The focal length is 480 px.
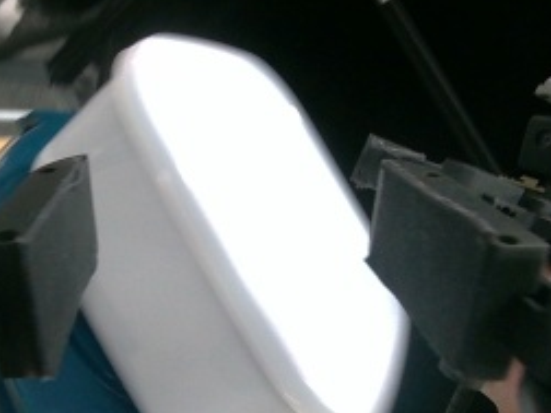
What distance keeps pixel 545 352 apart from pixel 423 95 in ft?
4.253

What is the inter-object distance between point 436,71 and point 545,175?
107.9cm

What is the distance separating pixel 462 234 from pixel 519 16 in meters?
1.364

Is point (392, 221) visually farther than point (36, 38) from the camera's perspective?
No

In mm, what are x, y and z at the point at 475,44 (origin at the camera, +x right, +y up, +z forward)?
(493, 406, 1269)

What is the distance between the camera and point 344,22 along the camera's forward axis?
1.332 m

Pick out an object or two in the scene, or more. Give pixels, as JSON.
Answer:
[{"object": "white lid", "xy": [221, 245]}]

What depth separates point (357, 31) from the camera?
4.343ft

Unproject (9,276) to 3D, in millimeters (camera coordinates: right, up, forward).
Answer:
(-44, -12, 74)

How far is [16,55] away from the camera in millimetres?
1671

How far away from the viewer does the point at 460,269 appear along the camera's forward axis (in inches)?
3.32

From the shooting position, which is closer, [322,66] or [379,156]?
[379,156]

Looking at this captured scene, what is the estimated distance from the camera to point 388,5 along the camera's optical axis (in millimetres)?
1286

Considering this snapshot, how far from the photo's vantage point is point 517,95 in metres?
1.264

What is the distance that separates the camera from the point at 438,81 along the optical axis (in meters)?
1.273

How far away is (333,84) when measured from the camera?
136.0 cm

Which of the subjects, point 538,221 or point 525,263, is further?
point 538,221

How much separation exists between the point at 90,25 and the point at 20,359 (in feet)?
5.599
